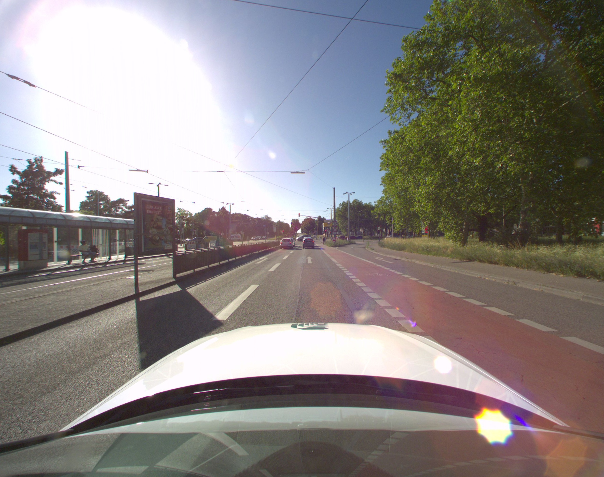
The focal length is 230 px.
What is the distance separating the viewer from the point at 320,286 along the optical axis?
7.15 metres

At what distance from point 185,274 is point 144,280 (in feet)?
5.12

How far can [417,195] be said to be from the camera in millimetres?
17523

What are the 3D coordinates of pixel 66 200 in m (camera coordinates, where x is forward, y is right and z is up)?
(22.87, -24.22, 3.67)

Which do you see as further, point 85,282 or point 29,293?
point 85,282

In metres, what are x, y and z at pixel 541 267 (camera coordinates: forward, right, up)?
(8.57, 8.92, -1.15)

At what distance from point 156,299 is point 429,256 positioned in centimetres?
1650

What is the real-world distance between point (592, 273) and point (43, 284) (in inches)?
720

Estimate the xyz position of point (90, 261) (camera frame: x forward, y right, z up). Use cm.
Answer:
(1493, -1426, -161)

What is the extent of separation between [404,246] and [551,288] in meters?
16.3

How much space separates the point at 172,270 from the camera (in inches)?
399

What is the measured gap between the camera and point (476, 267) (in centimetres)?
1045

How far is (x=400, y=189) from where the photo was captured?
3047 centimetres

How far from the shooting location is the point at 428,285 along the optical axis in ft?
23.6

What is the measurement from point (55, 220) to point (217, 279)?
34.0ft

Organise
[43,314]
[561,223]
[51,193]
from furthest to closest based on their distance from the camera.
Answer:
[51,193] > [561,223] > [43,314]

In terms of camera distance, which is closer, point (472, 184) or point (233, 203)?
point (472, 184)

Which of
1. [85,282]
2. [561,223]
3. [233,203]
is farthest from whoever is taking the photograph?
[233,203]

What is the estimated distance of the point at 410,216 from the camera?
4179 centimetres

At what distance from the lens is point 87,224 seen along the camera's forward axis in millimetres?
13468

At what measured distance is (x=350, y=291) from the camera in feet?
21.4

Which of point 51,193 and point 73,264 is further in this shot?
point 51,193

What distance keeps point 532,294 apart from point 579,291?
3.60 ft
